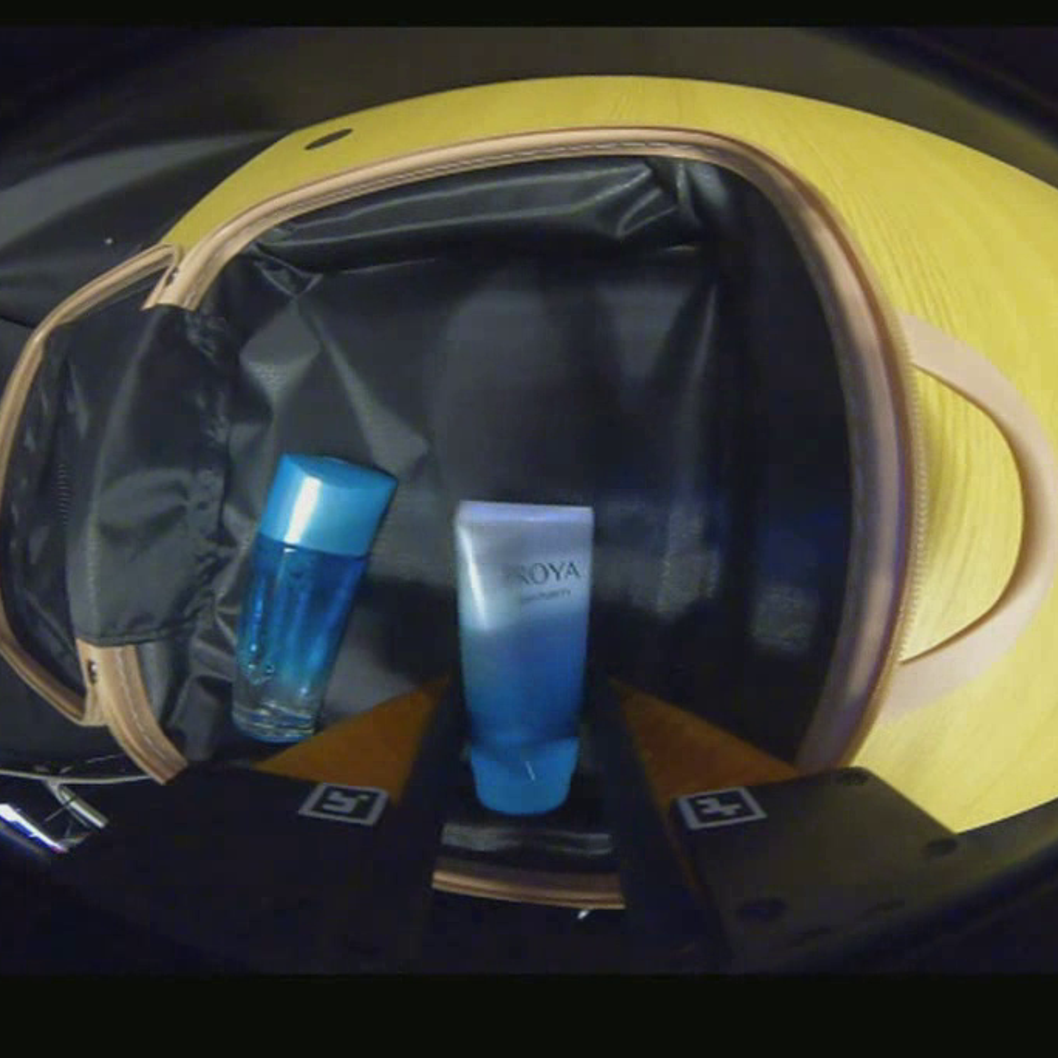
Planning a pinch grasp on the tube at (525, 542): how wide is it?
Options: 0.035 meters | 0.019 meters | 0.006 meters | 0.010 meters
0.035 meters
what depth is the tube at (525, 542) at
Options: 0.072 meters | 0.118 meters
0.118 meters
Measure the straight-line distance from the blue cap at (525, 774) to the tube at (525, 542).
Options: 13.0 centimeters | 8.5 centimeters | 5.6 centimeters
8.5 centimeters
